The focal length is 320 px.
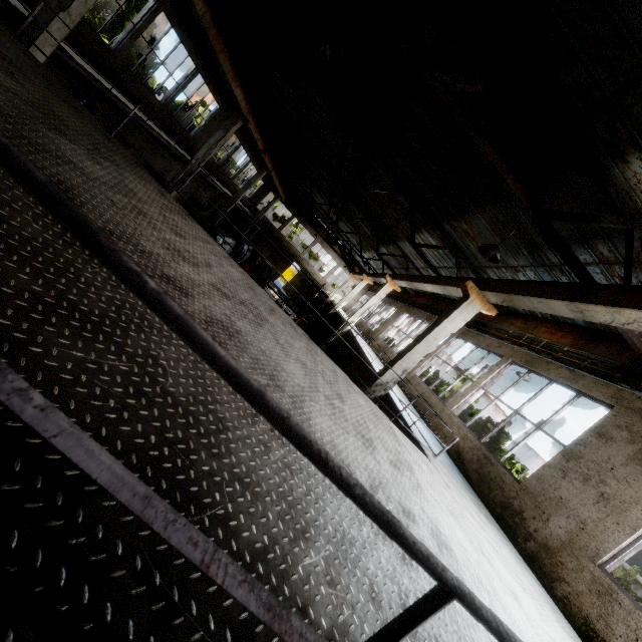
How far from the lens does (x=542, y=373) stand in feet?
30.0

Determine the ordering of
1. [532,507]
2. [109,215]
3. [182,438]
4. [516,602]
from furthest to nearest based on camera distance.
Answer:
1. [532,507]
2. [516,602]
3. [109,215]
4. [182,438]

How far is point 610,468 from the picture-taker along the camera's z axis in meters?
6.09

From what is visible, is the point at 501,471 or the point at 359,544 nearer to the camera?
the point at 359,544

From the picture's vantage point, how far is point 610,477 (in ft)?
19.6

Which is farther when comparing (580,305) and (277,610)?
(580,305)

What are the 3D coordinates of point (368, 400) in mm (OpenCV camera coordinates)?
(822, 1375, 5535)

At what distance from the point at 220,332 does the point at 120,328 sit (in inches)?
38.2

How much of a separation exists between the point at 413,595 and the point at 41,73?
6889 mm

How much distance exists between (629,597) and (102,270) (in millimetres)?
7780

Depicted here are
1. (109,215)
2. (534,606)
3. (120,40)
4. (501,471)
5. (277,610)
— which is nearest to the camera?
(277,610)

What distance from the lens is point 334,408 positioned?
345cm

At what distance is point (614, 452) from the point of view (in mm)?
6246

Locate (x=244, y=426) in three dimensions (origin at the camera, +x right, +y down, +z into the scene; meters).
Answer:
(-0.42, 0.58, 1.75)

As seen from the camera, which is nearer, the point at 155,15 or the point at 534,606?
the point at 534,606

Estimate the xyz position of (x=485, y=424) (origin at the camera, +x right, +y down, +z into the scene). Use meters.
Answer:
(15.76, 9.98, 30.84)

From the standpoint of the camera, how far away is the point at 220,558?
1.79 feet

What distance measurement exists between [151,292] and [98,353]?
1072mm

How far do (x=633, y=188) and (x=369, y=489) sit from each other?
6.45 meters

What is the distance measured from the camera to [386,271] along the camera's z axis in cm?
2894

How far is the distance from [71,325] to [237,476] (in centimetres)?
92

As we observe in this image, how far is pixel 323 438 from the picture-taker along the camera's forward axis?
254 centimetres

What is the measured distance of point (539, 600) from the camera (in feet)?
14.6
